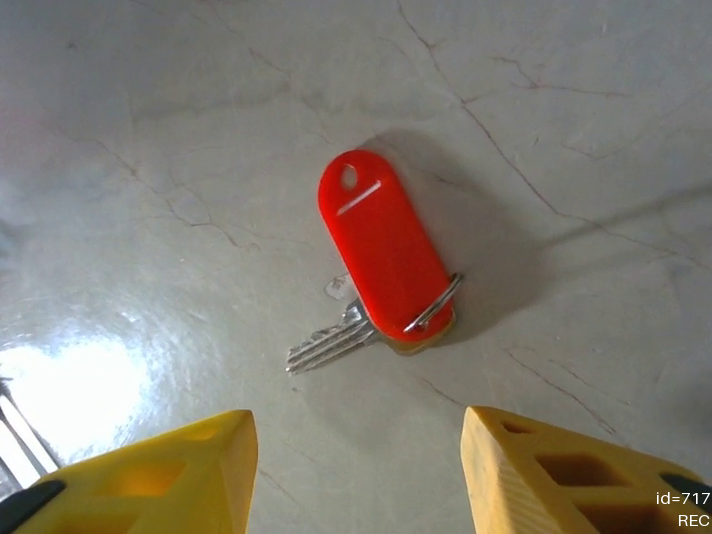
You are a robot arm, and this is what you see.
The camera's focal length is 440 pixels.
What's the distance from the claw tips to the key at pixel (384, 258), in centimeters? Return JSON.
{"result_cm": 3.9}
